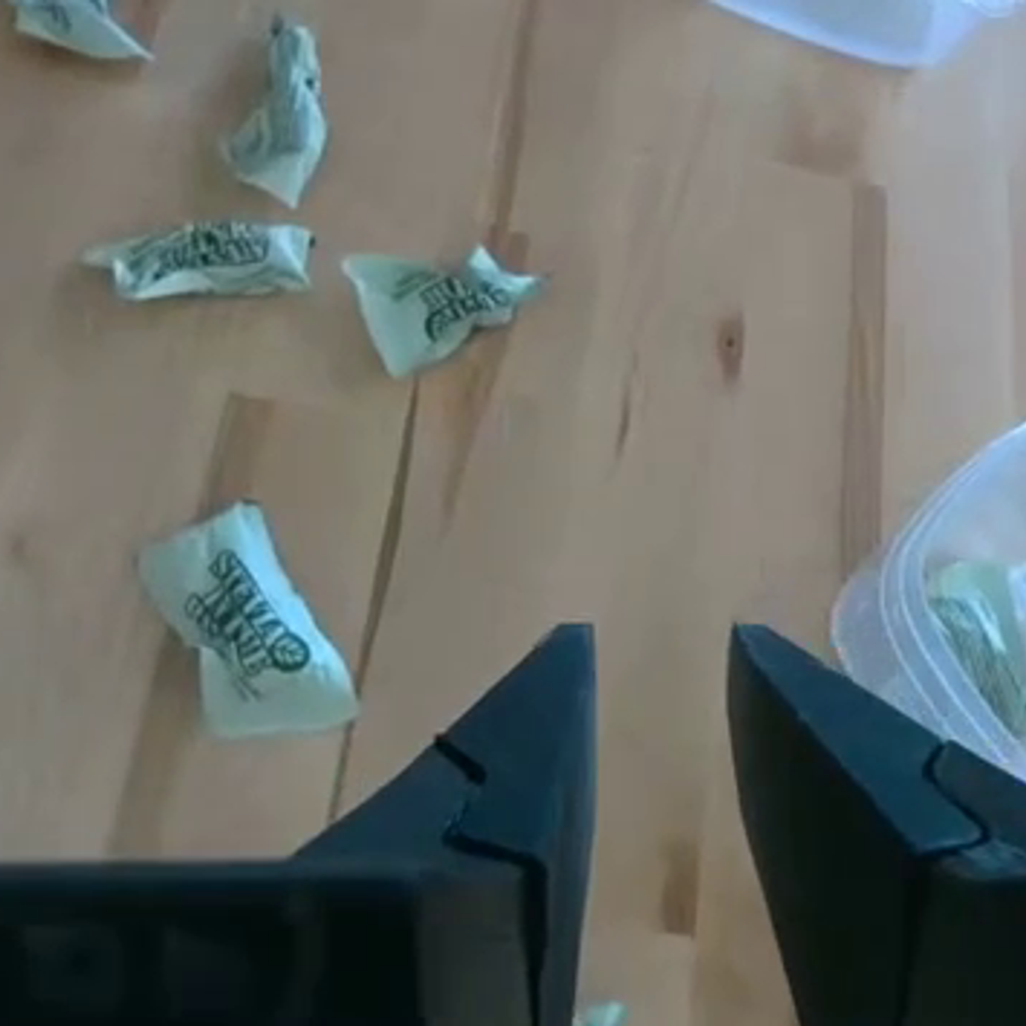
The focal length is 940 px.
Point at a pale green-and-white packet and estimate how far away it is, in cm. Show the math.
Pixel: (273, 669)
Endpoints: (196, 527), (294, 730)
Apparent span = √((294 − 196)² + (730 − 527)²) = 225 px
Real span ≈ 5.1 cm
Distance from the camera = focal length × real span ÷ apparent span = 940 × 5.1 ÷ 225 = 21.3 cm
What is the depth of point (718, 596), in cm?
24.0
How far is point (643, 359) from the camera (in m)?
0.256
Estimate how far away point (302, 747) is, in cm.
20.8
